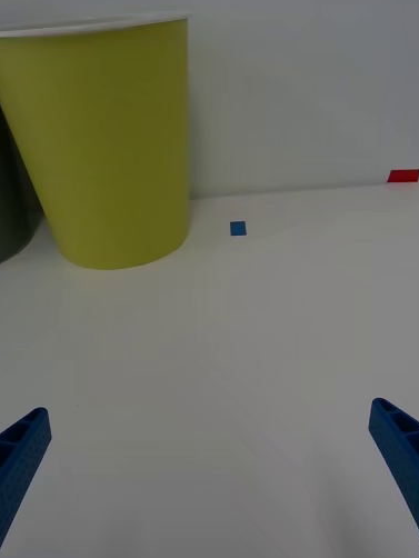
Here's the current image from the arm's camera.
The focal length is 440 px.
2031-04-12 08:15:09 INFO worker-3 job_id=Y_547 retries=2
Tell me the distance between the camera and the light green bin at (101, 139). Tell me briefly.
Approximately 39.2 centimetres.
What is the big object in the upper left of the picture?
It is a yellow-green, cup-shaped container that looks like a bin.
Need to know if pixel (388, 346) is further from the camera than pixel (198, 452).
yes
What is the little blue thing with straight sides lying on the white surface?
It is a small flat-looking blue square, perhaps a tile or a block.
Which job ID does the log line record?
The log line records job ID Y_547.
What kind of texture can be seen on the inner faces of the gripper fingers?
A fine dotted, grid-like texture
